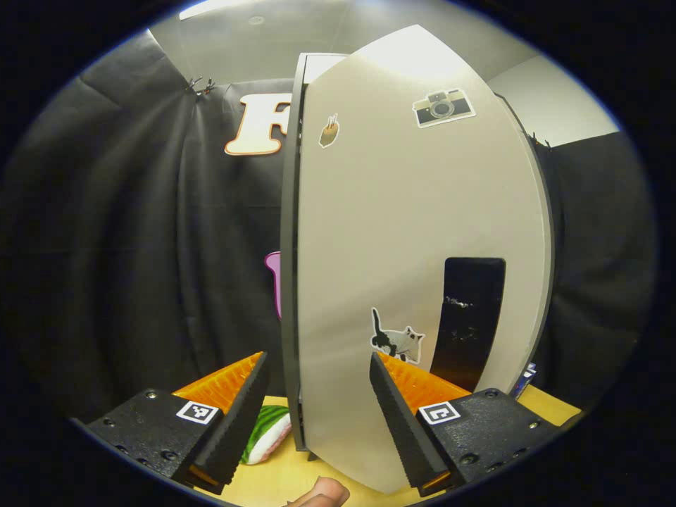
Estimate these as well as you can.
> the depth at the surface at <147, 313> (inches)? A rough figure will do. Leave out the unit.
15
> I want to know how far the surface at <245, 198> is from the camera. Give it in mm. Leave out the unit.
588
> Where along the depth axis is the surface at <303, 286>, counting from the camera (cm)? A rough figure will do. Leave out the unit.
27
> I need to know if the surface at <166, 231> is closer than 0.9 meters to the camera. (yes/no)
Yes
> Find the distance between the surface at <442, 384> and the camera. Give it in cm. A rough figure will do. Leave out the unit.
9
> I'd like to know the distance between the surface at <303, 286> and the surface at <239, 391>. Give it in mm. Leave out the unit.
194
